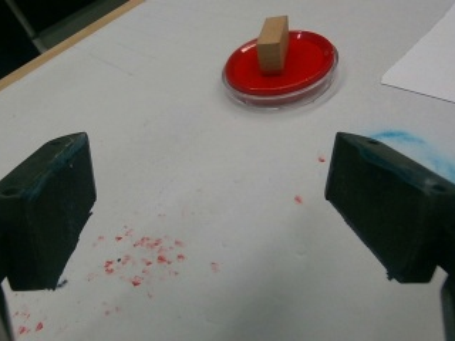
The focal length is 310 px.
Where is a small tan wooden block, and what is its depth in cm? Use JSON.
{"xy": [273, 39], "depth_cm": 19.3}
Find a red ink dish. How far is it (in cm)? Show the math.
Location: (296, 87)
Edges: (225, 85), (337, 57)
Span in the image = sqrt((337 - 225)**2 + (85 - 57)**2) = 115 px
Physical span ~ 7.6 cm
Depth = focal length * physical span / span in the image = 310 * 7.6 / 115 = 20.5 cm
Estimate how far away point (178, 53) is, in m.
0.296
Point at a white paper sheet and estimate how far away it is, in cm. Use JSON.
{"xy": [444, 70], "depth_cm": 18.5}
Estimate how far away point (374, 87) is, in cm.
19.2
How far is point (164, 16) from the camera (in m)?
0.368
